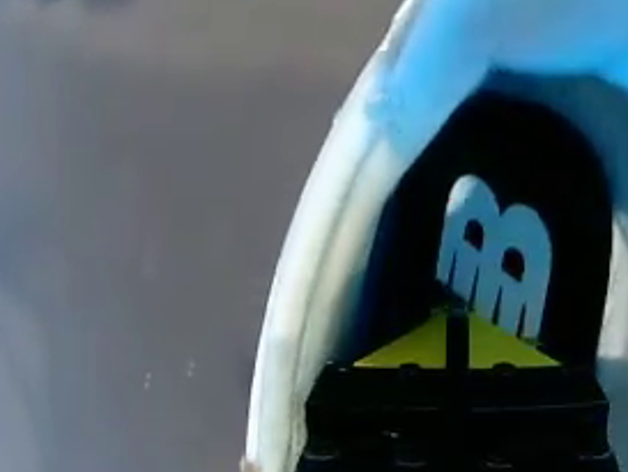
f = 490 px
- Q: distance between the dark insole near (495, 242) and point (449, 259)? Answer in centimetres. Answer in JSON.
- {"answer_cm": 1.1}
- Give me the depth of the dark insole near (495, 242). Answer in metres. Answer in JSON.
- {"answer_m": 0.106}
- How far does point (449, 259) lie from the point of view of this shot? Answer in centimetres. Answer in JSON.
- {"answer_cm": 11.0}
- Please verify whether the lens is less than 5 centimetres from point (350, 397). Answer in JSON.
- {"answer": false}
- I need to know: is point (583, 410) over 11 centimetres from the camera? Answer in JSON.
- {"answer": false}
